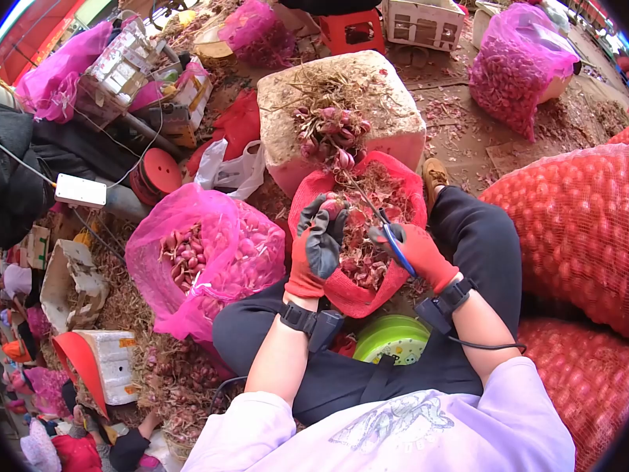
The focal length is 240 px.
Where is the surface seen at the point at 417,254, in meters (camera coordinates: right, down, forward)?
(0.158, 0.029, 0.344)

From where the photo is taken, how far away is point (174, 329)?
0.420 metres

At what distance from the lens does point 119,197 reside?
79.0 cm

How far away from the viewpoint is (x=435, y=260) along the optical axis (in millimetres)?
340

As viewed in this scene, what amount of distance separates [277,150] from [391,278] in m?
0.439

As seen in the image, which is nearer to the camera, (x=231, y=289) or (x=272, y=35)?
(x=231, y=289)

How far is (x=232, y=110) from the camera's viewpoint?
42.74 inches

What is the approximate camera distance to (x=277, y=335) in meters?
0.345

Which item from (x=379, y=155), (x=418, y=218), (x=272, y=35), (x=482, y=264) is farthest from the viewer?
(x=272, y=35)

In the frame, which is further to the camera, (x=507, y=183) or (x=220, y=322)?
(x=507, y=183)

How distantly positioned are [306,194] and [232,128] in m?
0.668

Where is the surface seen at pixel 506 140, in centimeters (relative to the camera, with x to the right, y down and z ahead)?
(93.8, -45.5, 82.4)

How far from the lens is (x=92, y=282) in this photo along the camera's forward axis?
0.964m

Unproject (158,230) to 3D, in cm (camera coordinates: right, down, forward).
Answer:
(-38.6, -1.2, 50.7)

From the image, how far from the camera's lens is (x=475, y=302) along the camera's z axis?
0.287 m

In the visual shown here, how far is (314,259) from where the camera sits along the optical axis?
36.4cm

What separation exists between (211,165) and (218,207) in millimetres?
451

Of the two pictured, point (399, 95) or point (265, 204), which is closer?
point (399, 95)

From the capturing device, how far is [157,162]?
3.046 feet

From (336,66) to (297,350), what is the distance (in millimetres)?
795

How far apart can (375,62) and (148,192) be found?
105.6 cm

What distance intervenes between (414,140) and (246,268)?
553mm

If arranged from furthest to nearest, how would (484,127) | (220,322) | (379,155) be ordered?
1. (484,127)
2. (379,155)
3. (220,322)
